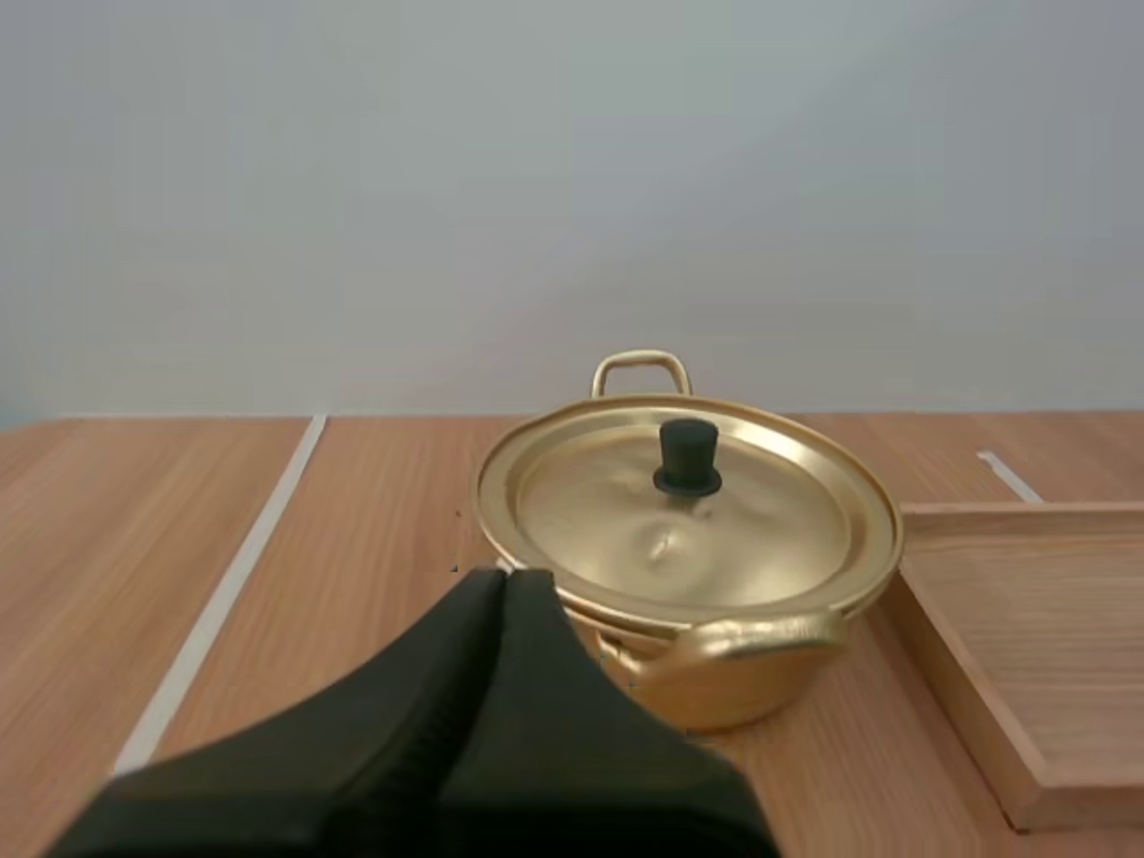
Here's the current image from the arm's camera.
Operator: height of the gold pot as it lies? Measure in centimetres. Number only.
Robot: 10.0
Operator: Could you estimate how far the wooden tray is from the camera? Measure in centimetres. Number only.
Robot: 31.3
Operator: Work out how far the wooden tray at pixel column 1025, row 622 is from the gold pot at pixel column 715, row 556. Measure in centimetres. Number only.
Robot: 17.2
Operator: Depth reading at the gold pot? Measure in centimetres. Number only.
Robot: 24.9
